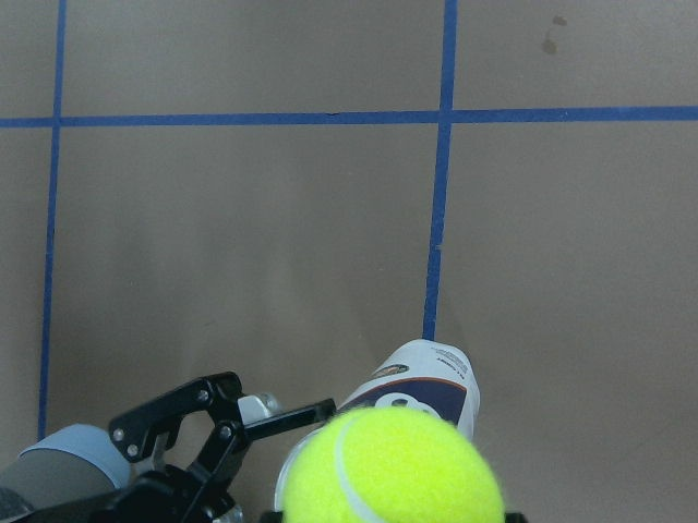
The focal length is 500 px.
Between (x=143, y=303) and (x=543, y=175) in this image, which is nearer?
(x=543, y=175)

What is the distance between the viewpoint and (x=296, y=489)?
0.444 ft

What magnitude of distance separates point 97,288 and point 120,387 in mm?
102

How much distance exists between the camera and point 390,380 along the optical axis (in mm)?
272

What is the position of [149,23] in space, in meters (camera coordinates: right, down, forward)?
(-0.192, -0.228, 0.483)

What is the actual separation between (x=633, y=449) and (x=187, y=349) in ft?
1.242

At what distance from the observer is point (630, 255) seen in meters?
0.358

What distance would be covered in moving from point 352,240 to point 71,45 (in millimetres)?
364

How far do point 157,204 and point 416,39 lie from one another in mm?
280

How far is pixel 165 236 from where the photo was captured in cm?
48.1

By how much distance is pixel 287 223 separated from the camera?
1.447 feet

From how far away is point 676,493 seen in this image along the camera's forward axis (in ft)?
1.151

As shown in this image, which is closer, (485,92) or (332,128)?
(485,92)

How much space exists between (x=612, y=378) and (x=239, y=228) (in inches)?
12.80

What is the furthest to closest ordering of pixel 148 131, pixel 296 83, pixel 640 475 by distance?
1. pixel 148 131
2. pixel 296 83
3. pixel 640 475

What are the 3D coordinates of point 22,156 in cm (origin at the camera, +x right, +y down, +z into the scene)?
(-35.0, -11.1, 53.7)

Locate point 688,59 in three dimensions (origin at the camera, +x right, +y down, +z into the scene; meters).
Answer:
(0.234, -0.138, 0.345)

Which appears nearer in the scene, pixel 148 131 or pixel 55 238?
pixel 148 131

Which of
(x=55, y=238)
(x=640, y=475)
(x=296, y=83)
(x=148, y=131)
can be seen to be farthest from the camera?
(x=55, y=238)

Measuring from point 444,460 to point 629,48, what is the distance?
1.133 ft

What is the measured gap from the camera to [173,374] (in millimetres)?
481

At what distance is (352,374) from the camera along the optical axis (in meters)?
0.424

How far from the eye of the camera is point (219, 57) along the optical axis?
1.507 ft
